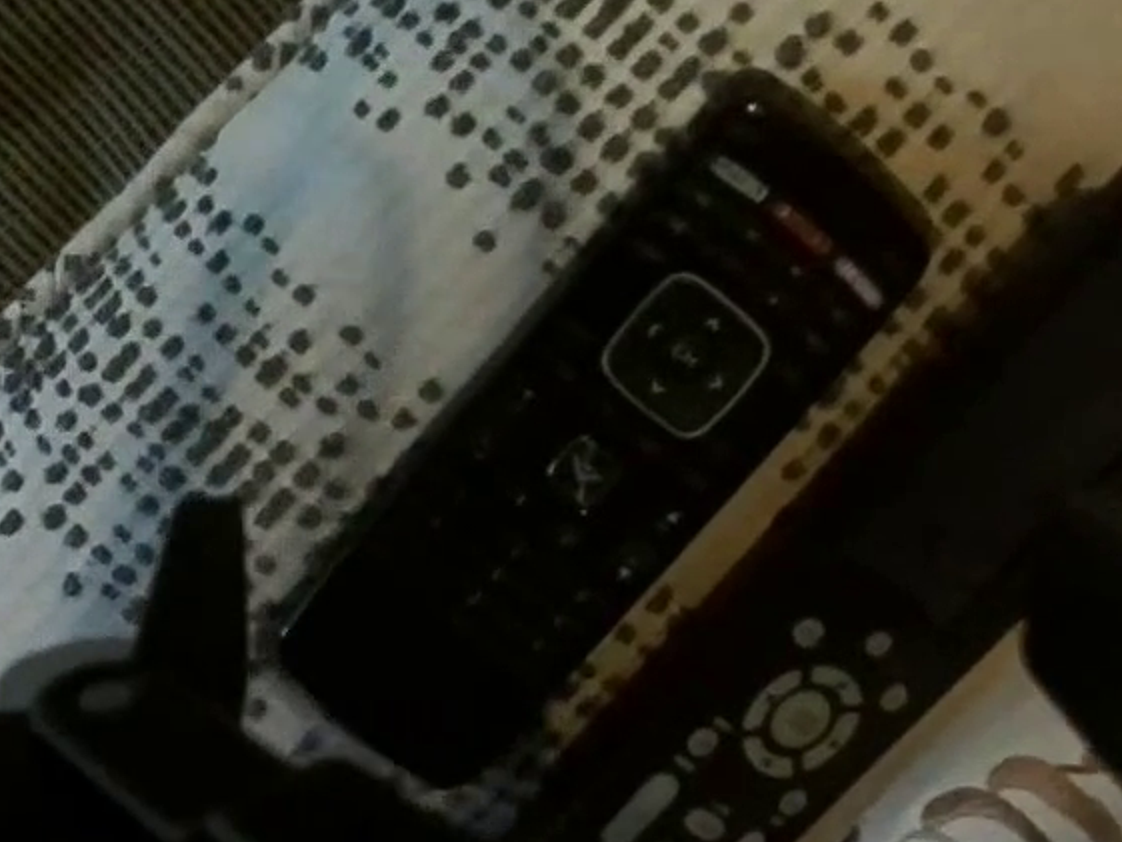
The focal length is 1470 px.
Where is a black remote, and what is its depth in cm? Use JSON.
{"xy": [713, 311], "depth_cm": 27.7}
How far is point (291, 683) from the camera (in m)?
0.305
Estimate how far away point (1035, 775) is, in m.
0.298
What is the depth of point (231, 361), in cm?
30.4
